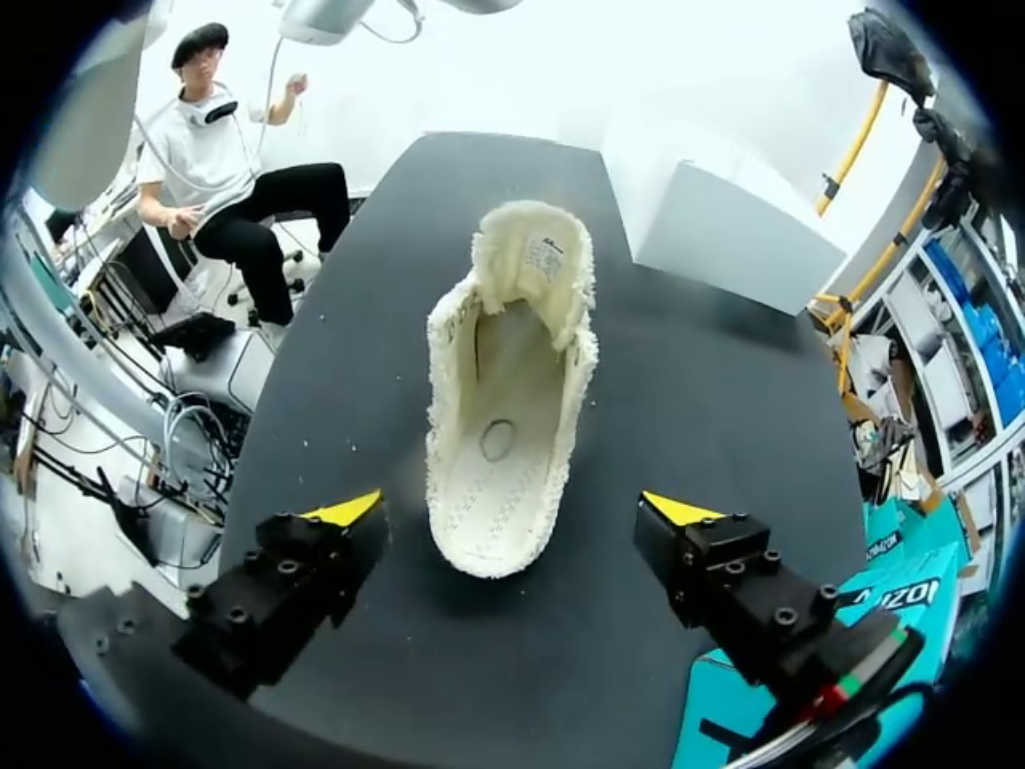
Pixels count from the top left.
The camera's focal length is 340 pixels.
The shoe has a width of 7.4 cm.
